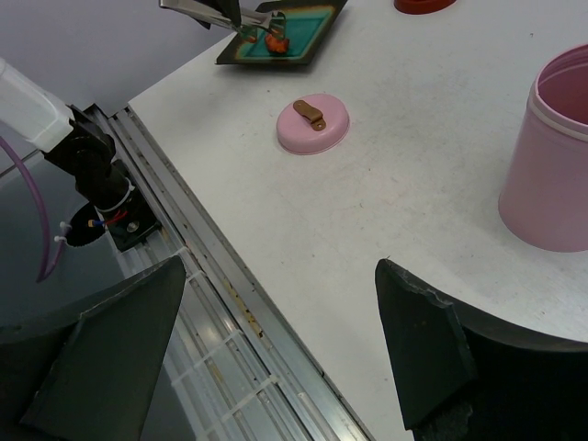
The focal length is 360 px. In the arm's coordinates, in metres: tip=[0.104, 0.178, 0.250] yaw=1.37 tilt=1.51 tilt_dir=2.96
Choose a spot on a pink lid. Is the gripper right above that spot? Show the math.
Pink lid: pixel (303, 135)
Going straight down, the gripper lands at: (358, 386)
Gap right in the image ≈ -0.041 m
Gap up in the image ≈ 0.325 m
Image right, in the arm's axes = (cos(yaw), sin(yaw)) = (cos(1.37), sin(1.37)) = (0.199, 0.980)
Image up, in the arm's axes = (-sin(yaw), cos(yaw)) = (-0.980, 0.199)
Move = gap right × image right + gap up × image up = -0.041 × (0.199, 0.980) + 0.325 × (-0.980, 0.199) = (-0.327, 0.024) m
New position = tip + move = (0.104, 0.178) + (-0.327, 0.024) = (-0.223, 0.202) m
Distance to move = √((-0.327)² + 0.024²) = 0.328 m
Lined up (within 0.02 m)? 0.328 ≥ 0.02, so no
